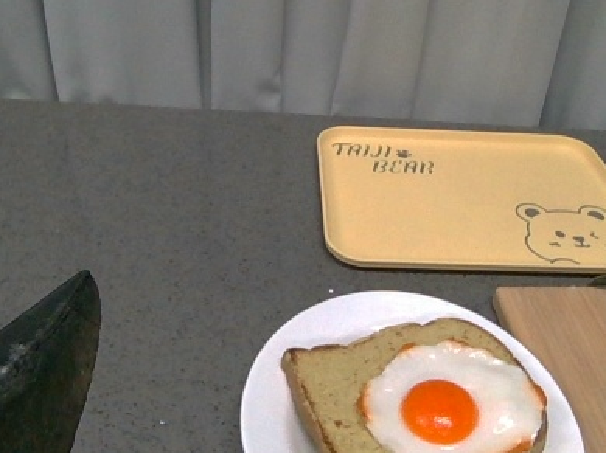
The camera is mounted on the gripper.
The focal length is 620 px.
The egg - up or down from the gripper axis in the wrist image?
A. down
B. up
A.
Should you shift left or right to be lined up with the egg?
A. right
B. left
A.
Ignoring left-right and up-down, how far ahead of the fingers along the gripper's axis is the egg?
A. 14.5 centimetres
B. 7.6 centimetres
A.
